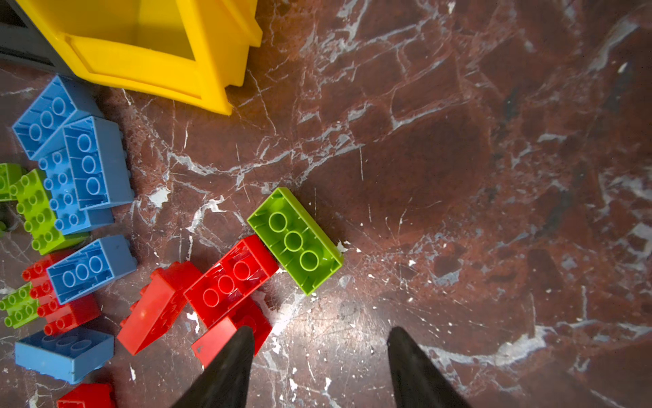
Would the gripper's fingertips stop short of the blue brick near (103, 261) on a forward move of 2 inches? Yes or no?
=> Yes.
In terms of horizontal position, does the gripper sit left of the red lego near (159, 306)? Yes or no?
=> No.
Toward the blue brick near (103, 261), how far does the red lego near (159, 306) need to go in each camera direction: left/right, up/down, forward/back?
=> Left by 2.4 inches, up by 1.0 inches, forward by 0.8 inches.
